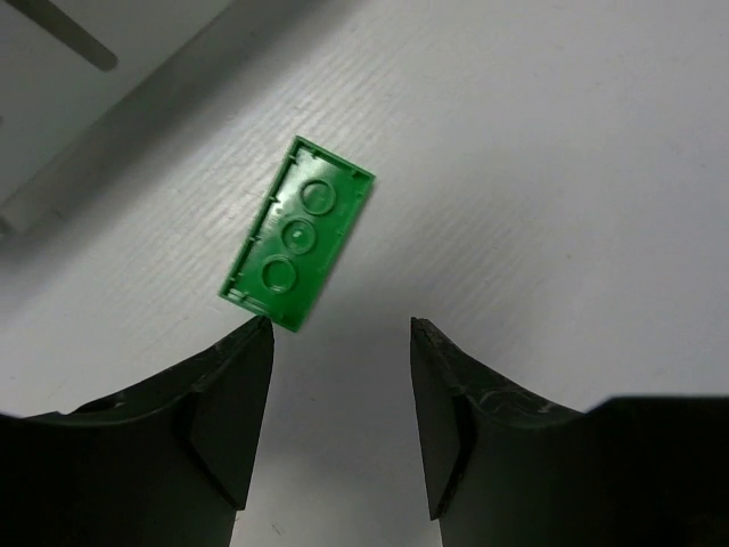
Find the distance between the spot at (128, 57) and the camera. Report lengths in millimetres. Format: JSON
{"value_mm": 130}

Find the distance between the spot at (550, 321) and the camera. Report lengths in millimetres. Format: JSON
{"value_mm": 181}

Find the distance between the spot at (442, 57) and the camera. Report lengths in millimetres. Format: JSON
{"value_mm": 169}

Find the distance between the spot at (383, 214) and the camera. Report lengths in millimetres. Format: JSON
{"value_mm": 173}

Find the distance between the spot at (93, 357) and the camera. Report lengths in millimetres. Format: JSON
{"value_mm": 172}

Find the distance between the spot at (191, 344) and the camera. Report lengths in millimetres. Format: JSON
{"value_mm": 174}

